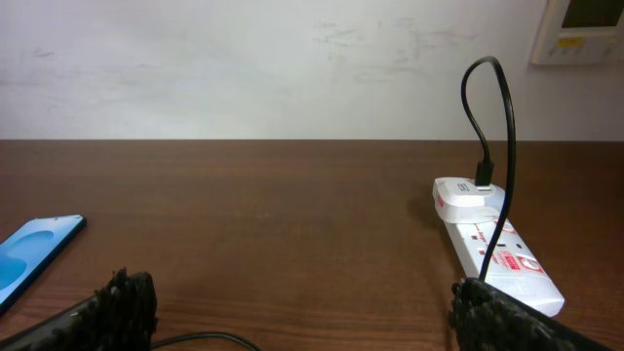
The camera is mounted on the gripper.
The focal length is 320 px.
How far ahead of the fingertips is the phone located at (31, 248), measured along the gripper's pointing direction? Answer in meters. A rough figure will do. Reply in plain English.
The forward distance from the fingertips along the gripper's axis to the phone located at (31, 248) is 0.22 meters.
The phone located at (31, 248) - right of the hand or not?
no
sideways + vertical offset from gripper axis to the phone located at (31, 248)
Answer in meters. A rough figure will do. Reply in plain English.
To center the phone located at (31, 248) on the tool axis, the gripper moves 0.32 meters left and 0.15 meters down.
